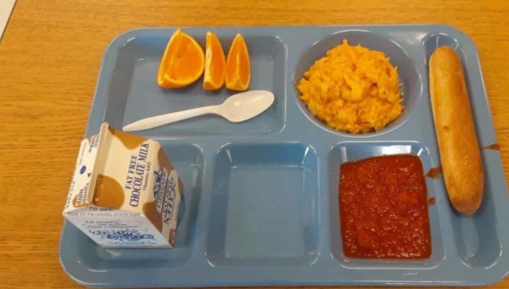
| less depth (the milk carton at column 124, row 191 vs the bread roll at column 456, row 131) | the milk carton |
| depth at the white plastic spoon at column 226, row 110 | 0.606 m |
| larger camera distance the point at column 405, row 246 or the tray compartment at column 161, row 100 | the tray compartment at column 161, row 100 |
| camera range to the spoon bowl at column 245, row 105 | 0.607 m |
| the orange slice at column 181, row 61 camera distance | 0.628 m |
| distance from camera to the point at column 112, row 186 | 0.459 m |
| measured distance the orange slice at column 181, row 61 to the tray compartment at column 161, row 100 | 0.043 m |
